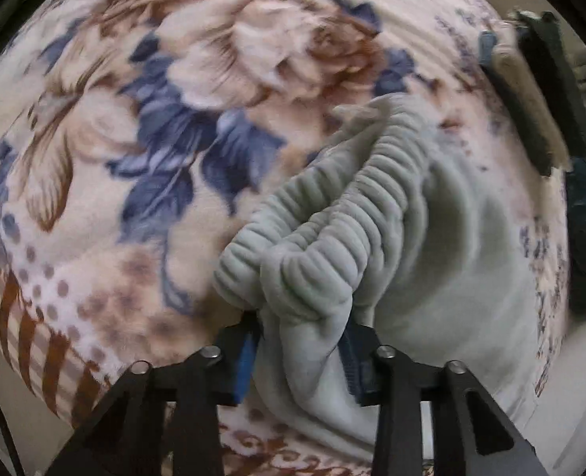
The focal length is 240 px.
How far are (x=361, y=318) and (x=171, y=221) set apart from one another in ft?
0.34

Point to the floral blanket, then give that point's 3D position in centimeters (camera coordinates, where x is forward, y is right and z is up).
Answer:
[156, 131], at (11.3, -7.9, 6.1)

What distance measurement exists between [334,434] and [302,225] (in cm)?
11.9

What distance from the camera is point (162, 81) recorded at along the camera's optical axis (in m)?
0.11

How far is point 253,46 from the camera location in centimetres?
12.9

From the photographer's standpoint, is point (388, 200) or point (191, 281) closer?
point (388, 200)

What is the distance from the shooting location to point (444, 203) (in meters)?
0.10

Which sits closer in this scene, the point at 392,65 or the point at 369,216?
the point at 369,216

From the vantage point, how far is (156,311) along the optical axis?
0.11 meters

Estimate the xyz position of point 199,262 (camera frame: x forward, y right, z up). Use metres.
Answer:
(0.117, -0.048, -0.013)

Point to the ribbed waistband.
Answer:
(334, 230)

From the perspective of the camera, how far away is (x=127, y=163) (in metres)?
0.11

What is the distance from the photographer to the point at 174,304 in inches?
4.38

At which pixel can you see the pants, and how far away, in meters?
[433,290], 0.113 meters

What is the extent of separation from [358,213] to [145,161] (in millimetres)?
114

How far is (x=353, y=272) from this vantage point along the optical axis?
0.08m

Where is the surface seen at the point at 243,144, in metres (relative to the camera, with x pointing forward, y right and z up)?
(0.128, -0.028, 0.054)

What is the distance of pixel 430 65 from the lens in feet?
0.59

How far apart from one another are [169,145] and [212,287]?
0.08 meters

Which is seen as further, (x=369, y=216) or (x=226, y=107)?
(x=226, y=107)
